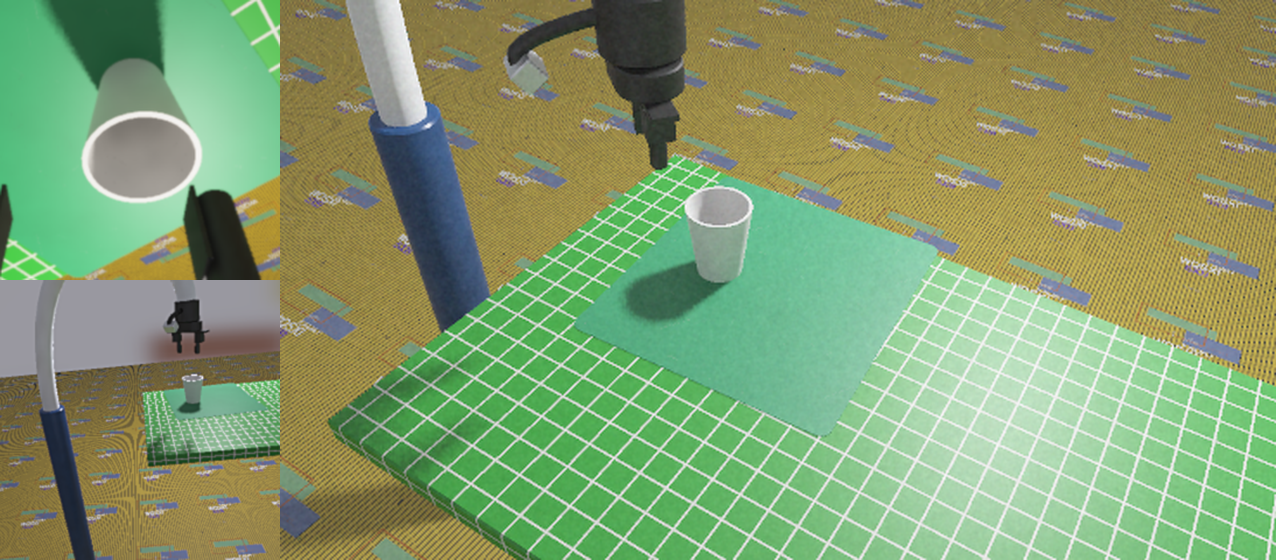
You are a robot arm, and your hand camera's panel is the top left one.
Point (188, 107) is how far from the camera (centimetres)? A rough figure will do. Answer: 32 centimetres
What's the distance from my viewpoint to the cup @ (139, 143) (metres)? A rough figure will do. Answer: 0.30 metres
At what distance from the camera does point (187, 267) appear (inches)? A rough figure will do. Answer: 74 inches
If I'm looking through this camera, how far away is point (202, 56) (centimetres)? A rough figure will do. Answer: 30 centimetres
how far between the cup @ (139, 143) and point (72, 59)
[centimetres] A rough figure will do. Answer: 8 centimetres
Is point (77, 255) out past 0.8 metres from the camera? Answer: No
